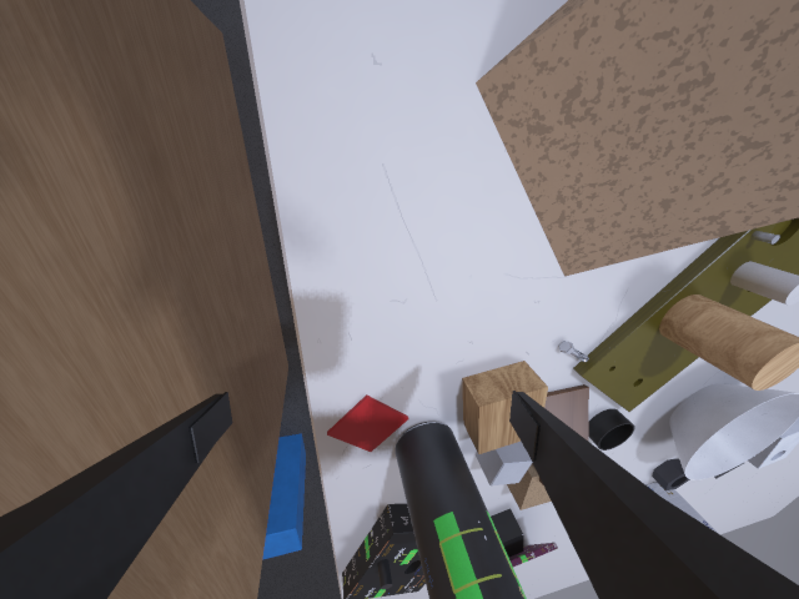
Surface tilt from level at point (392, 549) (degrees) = 0°
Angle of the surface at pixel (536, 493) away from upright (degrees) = 90°
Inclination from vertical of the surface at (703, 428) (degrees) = 33°
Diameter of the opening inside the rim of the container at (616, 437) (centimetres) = 3.8 centimeters
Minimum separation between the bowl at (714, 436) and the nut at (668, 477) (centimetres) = 5.1 centimeters
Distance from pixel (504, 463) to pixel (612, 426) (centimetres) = 12.9 centimeters
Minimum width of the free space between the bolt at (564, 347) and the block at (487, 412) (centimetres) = 2.8 centimeters
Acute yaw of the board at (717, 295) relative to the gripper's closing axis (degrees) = 50°
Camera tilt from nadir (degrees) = 32°
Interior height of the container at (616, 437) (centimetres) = 1.4 centimeters
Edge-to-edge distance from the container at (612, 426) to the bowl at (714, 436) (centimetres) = 6.0 centimeters
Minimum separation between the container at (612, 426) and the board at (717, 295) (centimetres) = 0.7 centimeters
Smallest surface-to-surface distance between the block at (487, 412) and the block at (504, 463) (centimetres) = 2.3 centimeters
